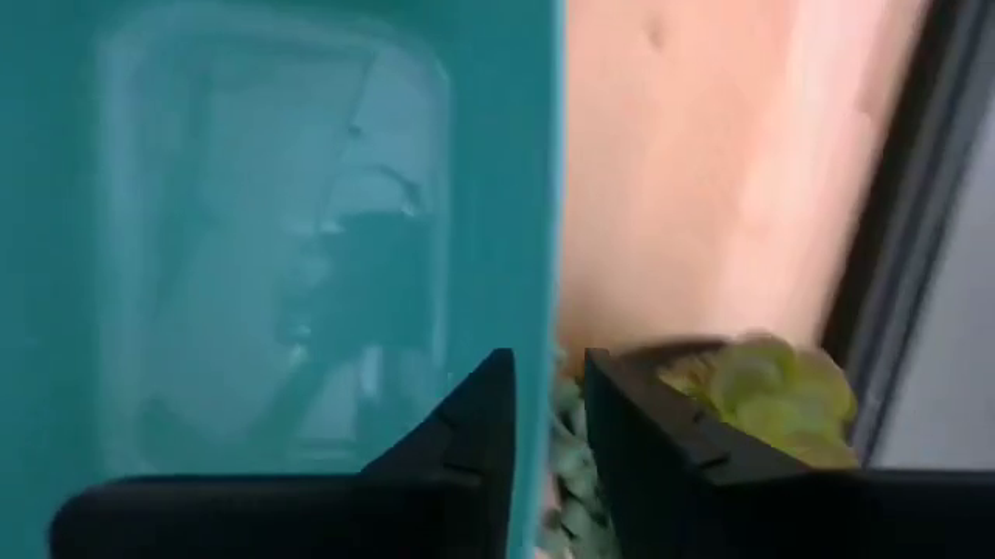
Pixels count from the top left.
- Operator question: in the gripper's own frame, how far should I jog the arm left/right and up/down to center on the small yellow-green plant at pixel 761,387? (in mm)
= 65 right, 24 down
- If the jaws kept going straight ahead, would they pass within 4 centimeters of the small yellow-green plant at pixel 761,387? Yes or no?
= no
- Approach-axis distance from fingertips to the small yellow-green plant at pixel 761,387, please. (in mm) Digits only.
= 30
